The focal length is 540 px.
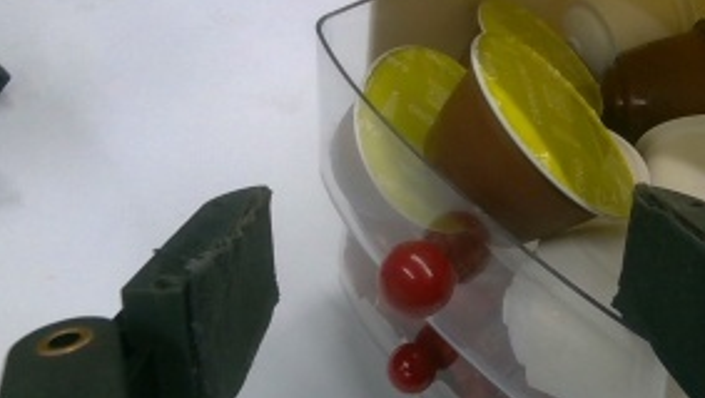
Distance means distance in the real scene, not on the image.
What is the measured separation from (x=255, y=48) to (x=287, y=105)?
0.063 m

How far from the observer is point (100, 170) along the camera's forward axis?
0.307 meters

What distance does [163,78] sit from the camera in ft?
1.173

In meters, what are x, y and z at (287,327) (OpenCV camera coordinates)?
(-0.029, 0.060, 0.257)

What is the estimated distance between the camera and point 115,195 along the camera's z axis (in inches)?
11.70

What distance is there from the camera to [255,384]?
24.0 cm

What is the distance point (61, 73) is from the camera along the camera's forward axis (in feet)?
1.158

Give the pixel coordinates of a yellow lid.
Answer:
[531, 135]

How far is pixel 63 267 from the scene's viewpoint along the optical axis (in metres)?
0.269

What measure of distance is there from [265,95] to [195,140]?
0.186 feet

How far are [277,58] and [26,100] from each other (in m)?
0.154

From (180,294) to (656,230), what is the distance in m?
0.071

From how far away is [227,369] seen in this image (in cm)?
7.8

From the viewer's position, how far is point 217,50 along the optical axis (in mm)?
381

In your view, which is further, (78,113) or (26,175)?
(78,113)

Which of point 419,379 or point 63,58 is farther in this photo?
point 63,58

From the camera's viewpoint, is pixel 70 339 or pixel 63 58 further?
pixel 63 58

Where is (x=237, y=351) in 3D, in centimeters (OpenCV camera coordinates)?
(-1.7, 2.2, 8.1)
